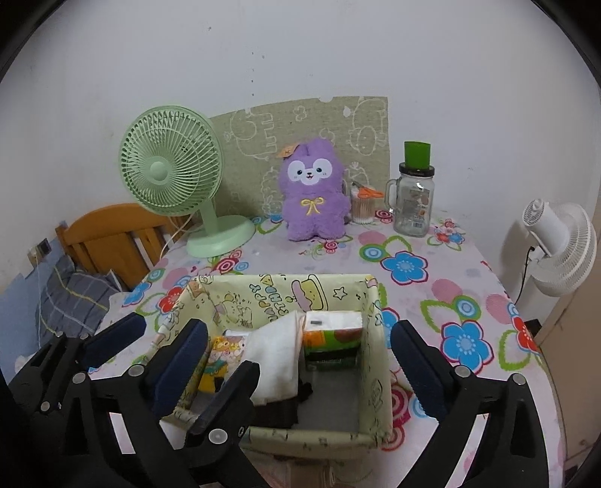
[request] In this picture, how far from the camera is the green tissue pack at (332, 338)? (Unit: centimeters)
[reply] 18.9
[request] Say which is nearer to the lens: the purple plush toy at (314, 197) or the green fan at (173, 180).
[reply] green fan
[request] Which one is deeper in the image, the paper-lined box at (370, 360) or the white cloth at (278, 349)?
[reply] white cloth
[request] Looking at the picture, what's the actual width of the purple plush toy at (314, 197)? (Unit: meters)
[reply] 0.127
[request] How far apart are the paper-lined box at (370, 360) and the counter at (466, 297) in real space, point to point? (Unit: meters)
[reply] 0.236
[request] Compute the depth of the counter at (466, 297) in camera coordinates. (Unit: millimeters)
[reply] 279
